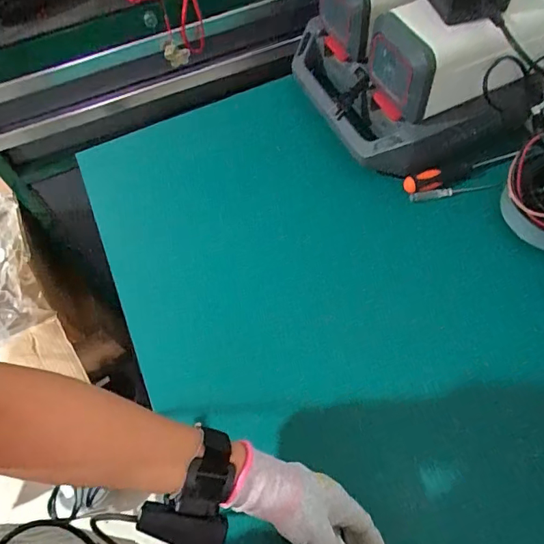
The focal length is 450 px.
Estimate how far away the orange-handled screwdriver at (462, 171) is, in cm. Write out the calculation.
Opposite edges: (402, 181), (511, 158)
Actual size parallel to the image plane ≈ 14.5 cm
Size in the image = sqrt((511 - 402)^2 + (181 - 158)^2) = 111 px
Depth = focal length * actual size / size in the image = 450 * 14.5 / 111 = 58.8 cm
